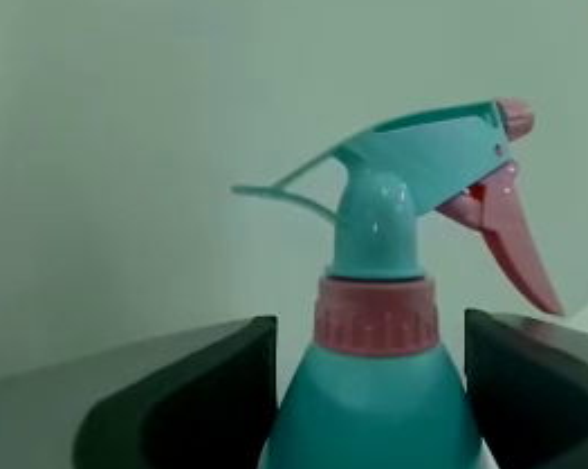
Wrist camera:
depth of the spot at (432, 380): 7.4 centimetres
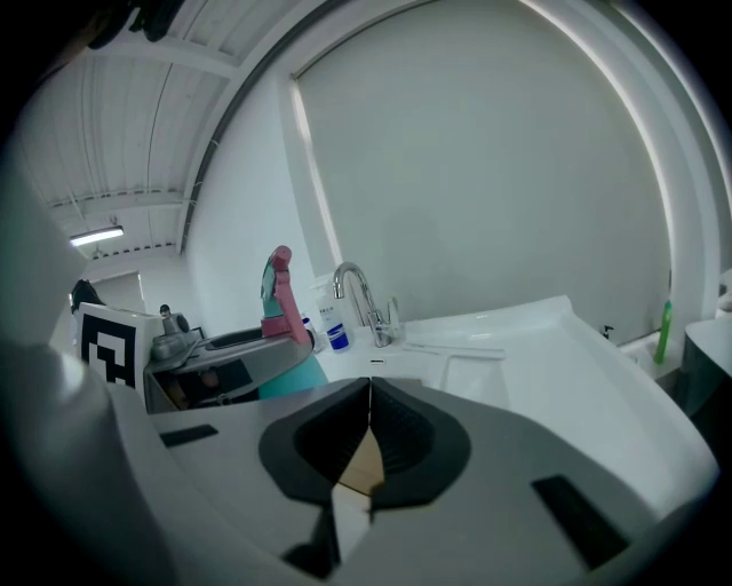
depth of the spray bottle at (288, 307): 12.4 centimetres
